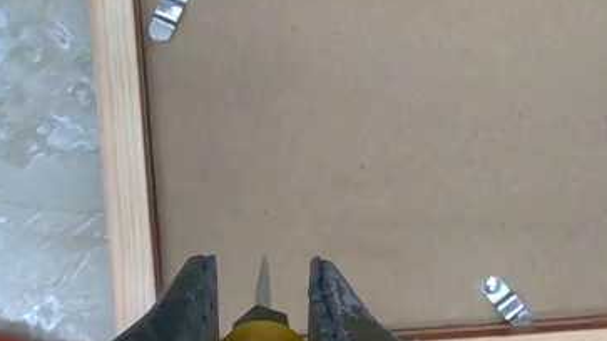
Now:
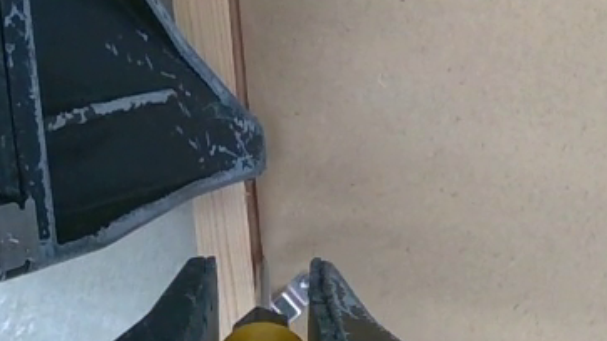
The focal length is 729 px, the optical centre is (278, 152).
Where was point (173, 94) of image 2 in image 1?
out of view
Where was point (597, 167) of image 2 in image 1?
out of view
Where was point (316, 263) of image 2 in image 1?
on the gripper
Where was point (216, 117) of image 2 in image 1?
moved
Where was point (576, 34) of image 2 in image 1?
out of view
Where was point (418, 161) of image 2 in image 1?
out of view
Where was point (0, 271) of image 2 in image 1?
moved
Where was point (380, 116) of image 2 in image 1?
out of view
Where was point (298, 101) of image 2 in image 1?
out of view
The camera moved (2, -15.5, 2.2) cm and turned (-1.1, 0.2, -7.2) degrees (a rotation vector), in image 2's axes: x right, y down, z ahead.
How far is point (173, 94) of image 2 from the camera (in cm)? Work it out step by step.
Match in image 1: out of view, so can't triangulate
Depth by eye ≈ 16.3 cm
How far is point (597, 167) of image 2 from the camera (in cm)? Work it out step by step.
Match in image 1: out of view, so can't triangulate
Depth by eye ≈ 19.9 cm
